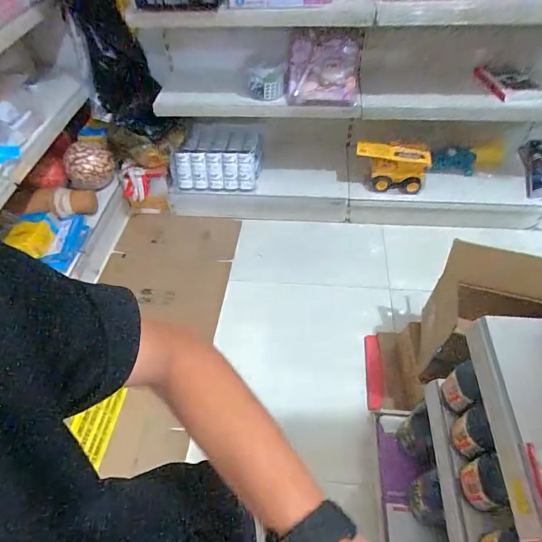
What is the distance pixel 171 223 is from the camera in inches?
76.21

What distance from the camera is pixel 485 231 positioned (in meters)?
1.78

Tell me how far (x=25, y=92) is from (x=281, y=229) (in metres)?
1.17

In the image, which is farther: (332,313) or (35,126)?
(332,313)

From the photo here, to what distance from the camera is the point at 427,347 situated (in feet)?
4.15

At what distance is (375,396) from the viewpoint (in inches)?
54.03

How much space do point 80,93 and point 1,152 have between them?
55.1 centimetres

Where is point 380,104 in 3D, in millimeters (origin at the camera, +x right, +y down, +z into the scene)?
(423, -642, 1476)

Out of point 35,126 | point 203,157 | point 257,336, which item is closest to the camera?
point 35,126

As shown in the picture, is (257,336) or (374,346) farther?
(257,336)

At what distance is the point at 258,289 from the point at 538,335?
1.32 meters

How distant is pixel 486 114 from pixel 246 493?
1733 millimetres

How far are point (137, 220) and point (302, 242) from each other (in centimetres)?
84.4

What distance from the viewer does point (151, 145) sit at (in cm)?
174.4

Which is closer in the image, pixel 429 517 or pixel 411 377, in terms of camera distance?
pixel 429 517

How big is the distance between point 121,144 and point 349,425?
159.2 cm

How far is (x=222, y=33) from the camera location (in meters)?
1.30

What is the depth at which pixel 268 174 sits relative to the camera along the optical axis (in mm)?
1838

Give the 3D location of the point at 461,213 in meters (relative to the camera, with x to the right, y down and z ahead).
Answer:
(0.894, -0.267, 1.792)

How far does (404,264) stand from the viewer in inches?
75.60

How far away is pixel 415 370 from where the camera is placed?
1266 millimetres

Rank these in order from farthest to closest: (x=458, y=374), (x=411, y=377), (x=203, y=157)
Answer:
(x=203, y=157)
(x=411, y=377)
(x=458, y=374)

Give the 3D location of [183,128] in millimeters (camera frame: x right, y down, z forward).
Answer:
(-392, -637, 1712)
